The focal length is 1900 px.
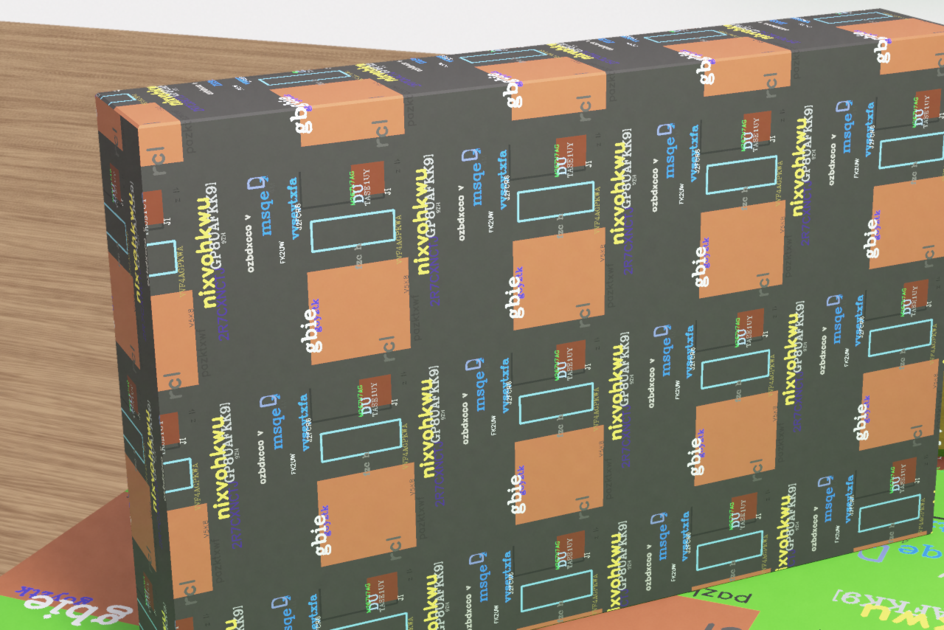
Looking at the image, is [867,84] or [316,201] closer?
[316,201]

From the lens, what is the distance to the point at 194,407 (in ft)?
1.954

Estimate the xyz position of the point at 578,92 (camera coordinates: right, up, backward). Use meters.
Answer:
(0.035, 0.073, -0.620)

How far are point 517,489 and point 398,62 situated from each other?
0.152 meters

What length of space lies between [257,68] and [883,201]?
507.0 centimetres

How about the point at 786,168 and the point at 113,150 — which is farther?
the point at 786,168

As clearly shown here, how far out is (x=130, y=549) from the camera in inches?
29.28

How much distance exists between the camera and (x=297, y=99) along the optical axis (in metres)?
0.590

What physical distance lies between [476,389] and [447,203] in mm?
67

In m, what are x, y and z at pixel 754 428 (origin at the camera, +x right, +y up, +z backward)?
(0.103, -0.042, -0.692)

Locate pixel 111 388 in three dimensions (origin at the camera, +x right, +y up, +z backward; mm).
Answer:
(-609, -124, -3204)

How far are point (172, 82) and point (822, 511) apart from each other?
493.3 cm

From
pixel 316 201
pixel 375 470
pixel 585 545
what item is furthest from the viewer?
pixel 585 545

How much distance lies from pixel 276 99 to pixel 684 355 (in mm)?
176

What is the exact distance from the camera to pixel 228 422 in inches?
23.70

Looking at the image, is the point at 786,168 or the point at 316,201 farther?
the point at 786,168

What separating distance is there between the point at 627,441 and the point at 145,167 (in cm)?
20.5

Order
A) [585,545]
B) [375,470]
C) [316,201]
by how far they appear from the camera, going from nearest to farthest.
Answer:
[316,201]
[375,470]
[585,545]

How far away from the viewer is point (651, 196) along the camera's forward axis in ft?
2.111

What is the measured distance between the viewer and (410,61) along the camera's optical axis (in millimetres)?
643

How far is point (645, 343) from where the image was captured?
2.166 feet

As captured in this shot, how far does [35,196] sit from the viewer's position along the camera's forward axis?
4351 millimetres

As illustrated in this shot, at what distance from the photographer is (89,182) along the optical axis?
445.9 cm
